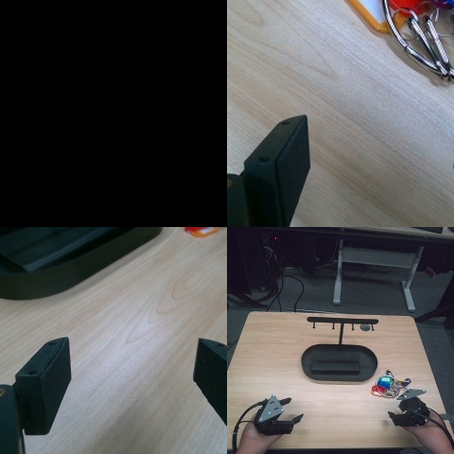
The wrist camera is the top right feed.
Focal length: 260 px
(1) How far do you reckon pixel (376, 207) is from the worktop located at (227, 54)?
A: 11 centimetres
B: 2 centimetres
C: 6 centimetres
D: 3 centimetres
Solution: A
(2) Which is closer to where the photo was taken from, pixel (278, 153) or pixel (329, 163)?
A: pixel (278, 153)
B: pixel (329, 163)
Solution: A
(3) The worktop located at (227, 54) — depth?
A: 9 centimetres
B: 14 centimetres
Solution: B
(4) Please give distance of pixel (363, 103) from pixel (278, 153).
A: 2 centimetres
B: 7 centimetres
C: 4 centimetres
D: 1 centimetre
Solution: B
